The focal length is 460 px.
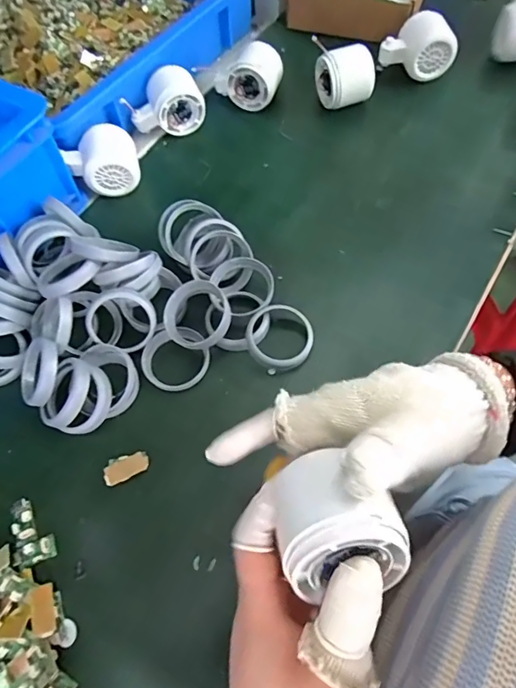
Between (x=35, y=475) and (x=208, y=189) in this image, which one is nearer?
(x=35, y=475)

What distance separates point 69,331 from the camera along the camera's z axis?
407 millimetres

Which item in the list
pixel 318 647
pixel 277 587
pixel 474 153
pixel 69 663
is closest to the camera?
pixel 318 647

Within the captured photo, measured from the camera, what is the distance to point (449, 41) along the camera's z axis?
0.533 m

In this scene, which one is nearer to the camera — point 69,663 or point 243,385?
point 69,663

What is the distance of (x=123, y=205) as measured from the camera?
20.97 inches

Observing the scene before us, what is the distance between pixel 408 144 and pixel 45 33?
19.52 inches

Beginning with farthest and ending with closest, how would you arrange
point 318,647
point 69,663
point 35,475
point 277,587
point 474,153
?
1. point 474,153
2. point 35,475
3. point 69,663
4. point 277,587
5. point 318,647

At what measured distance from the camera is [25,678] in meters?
0.309

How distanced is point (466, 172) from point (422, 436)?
0.387 m

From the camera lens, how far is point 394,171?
0.507 metres

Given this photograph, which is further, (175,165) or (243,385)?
(175,165)

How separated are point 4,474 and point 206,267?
25.0 centimetres

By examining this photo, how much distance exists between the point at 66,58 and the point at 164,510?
57.5 cm

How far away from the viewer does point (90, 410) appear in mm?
397

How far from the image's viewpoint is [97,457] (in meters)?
0.378

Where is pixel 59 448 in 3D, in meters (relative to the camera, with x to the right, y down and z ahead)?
(-0.165, 0.087, 0.385)

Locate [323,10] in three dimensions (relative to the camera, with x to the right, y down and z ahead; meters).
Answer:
(0.088, -0.445, 0.618)

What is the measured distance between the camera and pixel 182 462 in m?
0.376

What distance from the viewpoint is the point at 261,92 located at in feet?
1.820

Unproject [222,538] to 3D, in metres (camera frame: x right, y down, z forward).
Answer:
(-0.026, 0.145, 0.345)

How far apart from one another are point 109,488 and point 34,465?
0.227ft

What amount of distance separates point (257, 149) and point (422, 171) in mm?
189
